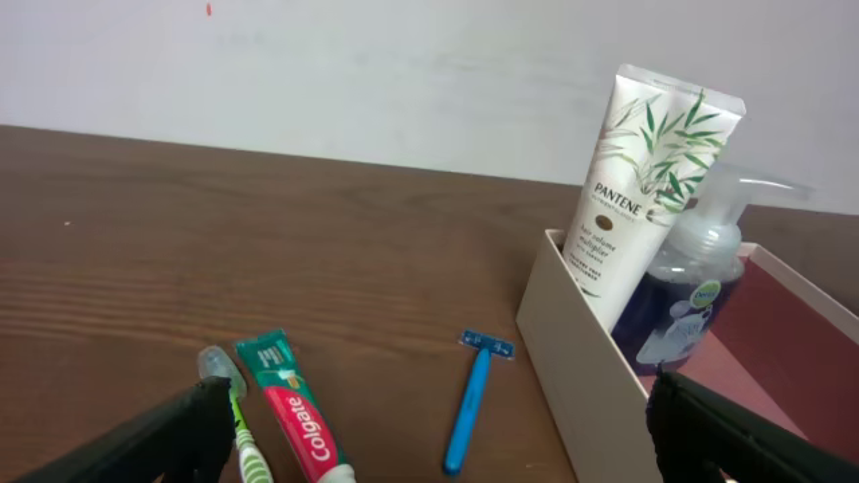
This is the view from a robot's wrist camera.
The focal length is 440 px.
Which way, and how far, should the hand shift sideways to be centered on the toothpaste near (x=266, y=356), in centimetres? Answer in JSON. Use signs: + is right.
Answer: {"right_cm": -10.9}
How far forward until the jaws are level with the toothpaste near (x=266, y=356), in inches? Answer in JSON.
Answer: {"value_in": 6.0}
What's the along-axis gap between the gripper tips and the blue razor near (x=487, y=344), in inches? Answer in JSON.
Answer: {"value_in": 7.7}
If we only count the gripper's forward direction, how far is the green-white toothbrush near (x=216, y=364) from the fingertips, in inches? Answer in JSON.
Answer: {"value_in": 5.2}
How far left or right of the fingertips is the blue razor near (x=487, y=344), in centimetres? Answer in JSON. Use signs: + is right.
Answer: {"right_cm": 4.2}
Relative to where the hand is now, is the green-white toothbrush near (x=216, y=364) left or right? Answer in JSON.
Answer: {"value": "left"}
